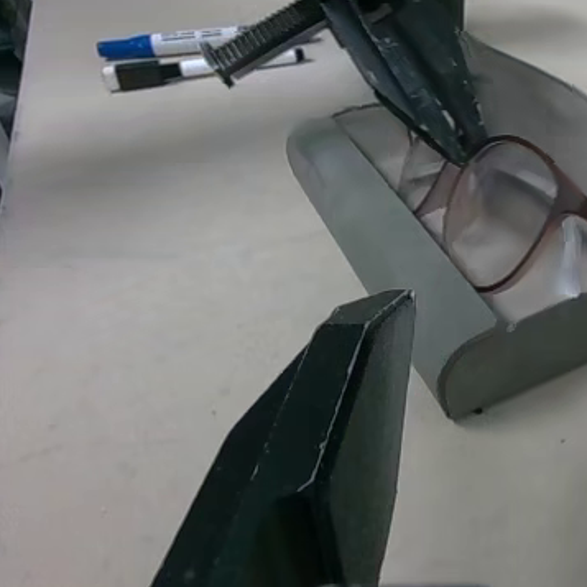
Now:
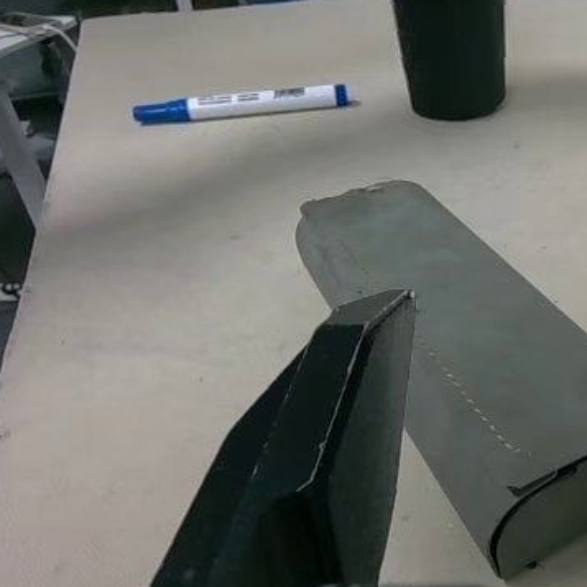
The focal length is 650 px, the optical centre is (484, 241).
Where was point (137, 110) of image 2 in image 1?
[101, 46]
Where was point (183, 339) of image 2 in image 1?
[159, 249]
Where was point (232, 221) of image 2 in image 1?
[202, 147]
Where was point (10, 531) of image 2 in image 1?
[9, 406]
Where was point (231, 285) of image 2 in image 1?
[202, 202]
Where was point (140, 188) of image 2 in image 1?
[109, 119]
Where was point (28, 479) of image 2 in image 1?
[21, 365]
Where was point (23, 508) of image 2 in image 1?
[19, 388]
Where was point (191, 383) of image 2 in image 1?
[168, 286]
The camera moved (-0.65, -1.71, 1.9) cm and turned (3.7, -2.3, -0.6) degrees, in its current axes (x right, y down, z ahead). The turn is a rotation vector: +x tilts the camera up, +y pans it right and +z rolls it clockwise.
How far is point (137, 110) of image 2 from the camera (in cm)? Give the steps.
Same point in image 1: (101, 46)
Lens distortion: too large to triangulate
Depth ≈ 40.1 cm
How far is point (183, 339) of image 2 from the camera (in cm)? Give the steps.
Same point in image 1: (159, 249)
Lens distortion: small
Corrected for the turn = (159, 249) rotated by (-3.7, 2.3, 0.6) degrees = (190, 287)
Parallax in y = 287 − 339 = -52 px
Pixels from centre = 287 − 241 = 46 px
Depth = (focal length × move down − pixels from centre × move ahead) / parallax = (650 × (-1.71) − 46 × 1.9) / (-52) = (-1111.5 − 87.4) / (-52) = -1198.9 / (-52) = 23.1 cm
